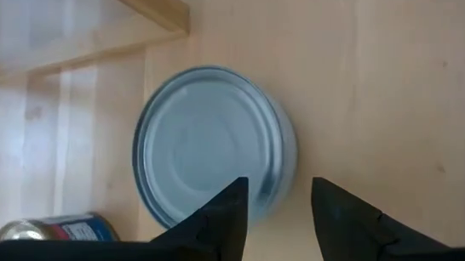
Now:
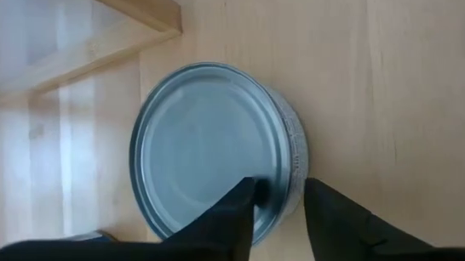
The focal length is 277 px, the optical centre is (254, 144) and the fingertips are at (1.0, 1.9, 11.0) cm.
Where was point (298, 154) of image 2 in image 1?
[289, 154]
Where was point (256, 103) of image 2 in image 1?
[255, 105]
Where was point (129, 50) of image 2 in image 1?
[135, 45]
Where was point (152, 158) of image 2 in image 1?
[154, 148]
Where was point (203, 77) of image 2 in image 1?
[208, 78]
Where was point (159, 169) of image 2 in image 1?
[161, 159]
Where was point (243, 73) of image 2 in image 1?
[246, 78]
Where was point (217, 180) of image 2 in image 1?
[214, 172]
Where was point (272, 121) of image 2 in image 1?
[268, 123]
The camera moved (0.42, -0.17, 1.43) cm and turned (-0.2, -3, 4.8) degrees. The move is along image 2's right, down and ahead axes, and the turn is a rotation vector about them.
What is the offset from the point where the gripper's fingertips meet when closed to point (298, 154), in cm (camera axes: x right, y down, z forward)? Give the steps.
In image 1: (289, 154)
Lens distortion: small
Without the rotation = (289, 154) rotated by (0.2, 3, -4.8) degrees = (305, 150)
Disparity in x = 305 - 298 = 7 px, too small to triangulate
Estimated depth: about 10.9 cm
Right of the camera = (x - centre x) * depth / focal length = (298 - 254) * 10.9 / 277 = 1.7 cm
Down from the camera = (y - centre y) * depth / focal length = (154 - 144) * 10.9 / 277 = 0.4 cm
Offset = (right, down, depth) - fingertips = (1.7, 0.4, 10.9) - (1.0, 1.9, 11.0) = (0.7, -1.5, -0.1) cm
Would the fingertips close on that exact spot? maybe
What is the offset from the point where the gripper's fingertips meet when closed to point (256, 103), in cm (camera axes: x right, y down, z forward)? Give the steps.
In image 1: (255, 105)
Lens distortion: small
Without the rotation = (255, 105) rotated by (0.2, 3, -4.8) degrees = (266, 103)
Disparity in x = 266 - 256 = 10 px
Pixels from centre = 266 - 254 = 12 px
Depth = (focal length * move right - pixels from centre * move ahead) / disparity = (277 * 0.42 - 12 * 1.43) / 10 = (116.34 - 17.16) / 10 = 99.18 / 10 = 9.9 cm
Right of the camera = (x - centre x) * depth / focal length = (256 - 254) * 9.9 / 277 = 0.1 cm
Down from the camera = (y - centre y) * depth / focal length = (103 - 144) * 9.9 / 277 = -1.5 cm
Offset = (right, down, depth) - fingertips = (0.1, -1.5, 9.9) - (1.0, 1.9, 11.0) = (-0.9, -3.4, -1.1) cm
Would the fingertips close on that exact spot? no
